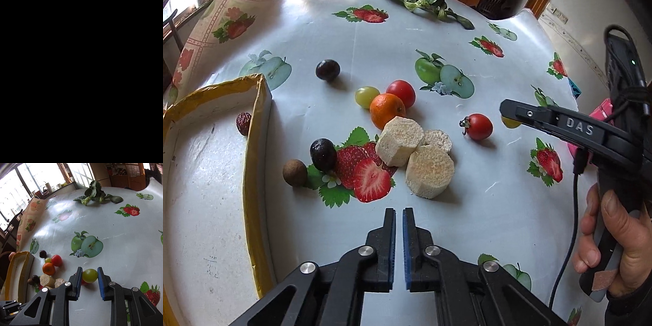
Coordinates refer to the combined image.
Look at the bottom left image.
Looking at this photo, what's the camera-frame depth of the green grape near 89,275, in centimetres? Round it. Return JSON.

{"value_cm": 11}

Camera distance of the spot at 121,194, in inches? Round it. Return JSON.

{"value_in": 10}

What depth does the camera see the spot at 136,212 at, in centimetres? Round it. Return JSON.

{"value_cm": 19}

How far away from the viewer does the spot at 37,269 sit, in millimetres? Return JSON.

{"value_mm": 233}

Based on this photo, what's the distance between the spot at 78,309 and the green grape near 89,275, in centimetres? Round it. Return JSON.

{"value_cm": 9}

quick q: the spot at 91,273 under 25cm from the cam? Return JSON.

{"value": true}

